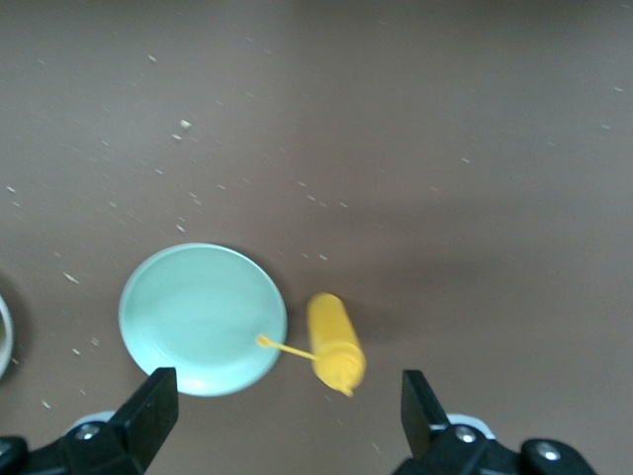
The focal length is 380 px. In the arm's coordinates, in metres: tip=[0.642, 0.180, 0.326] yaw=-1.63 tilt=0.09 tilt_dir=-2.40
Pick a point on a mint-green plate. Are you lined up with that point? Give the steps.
Mint-green plate: at (199, 302)
Where the gripper would land: (291, 241)
Gap right in the image: about -0.118 m
Gap up in the image: about -0.075 m
Image right, in the arm's axes = (cos(yaw), sin(yaw)) = (cos(-1.63), sin(-1.63)) = (-0.059, -0.998)
Image up, in the arm's axes = (-sin(yaw), cos(yaw)) = (0.998, -0.059)
Move = gap right * image right + gap up * image up = -0.118 * (-0.059, -0.998) + (-0.075) * (0.998, -0.059) = (-0.068, 0.122) m
Goal = tip + move = (0.642, 0.180) + (-0.068, 0.122) = (0.574, 0.302) m
Distance to move = sqrt((-0.068)^2 + 0.122^2) = 0.140 m
Lined up (within 0.02 m)? 0.140 >= 0.02, so no
